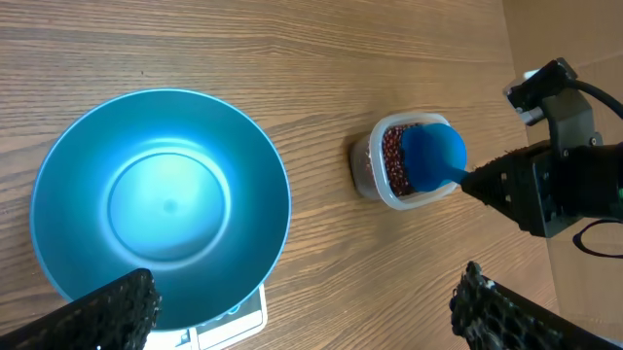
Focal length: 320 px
the white scale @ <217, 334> position wrt fingertips: Left 9 centimeters, down 20 centimeters, forward 14 centimeters
the blue bowl @ <161, 191> lateral side relative to the gripper: Left
